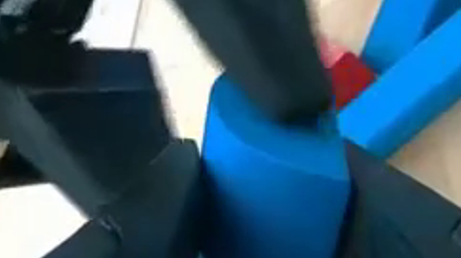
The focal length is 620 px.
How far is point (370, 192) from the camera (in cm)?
8.2
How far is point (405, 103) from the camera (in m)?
0.239
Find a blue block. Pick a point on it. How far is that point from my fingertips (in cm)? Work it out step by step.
Where the fingertips would meet: pixel (260, 173), depth ~ 11.0 cm
Blue block: pixel (272, 164), depth ~ 8.5 cm
Forward = object depth - fingertip depth = 8.5 - 11.0 = -2.5 cm
Right of the fingertips ~ -0.1 cm
Down from the fingertips ~ -0.6 cm
Straight-line distance = sqrt(forward**2 + right**2 + down**2) = sqrt((-2.5)**2 + (-0.1)**2 + (-0.6)**2) = 2.6 cm
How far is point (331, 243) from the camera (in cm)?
8.9
